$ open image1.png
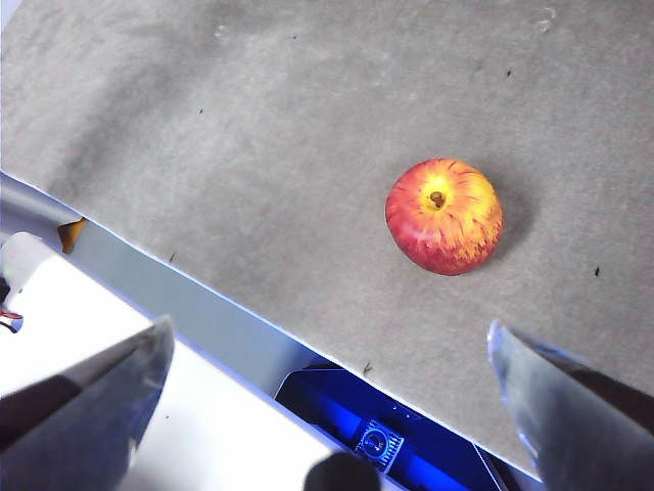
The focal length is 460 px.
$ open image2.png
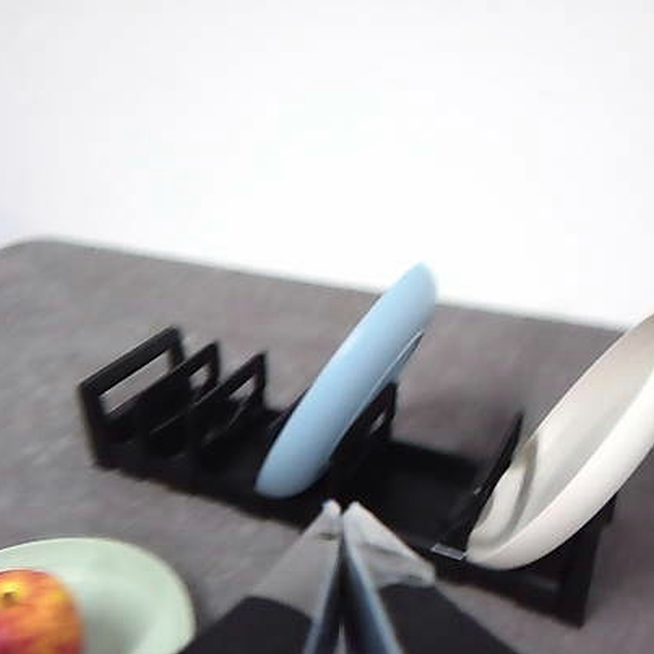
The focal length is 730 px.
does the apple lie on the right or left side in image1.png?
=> right
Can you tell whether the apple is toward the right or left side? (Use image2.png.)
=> left
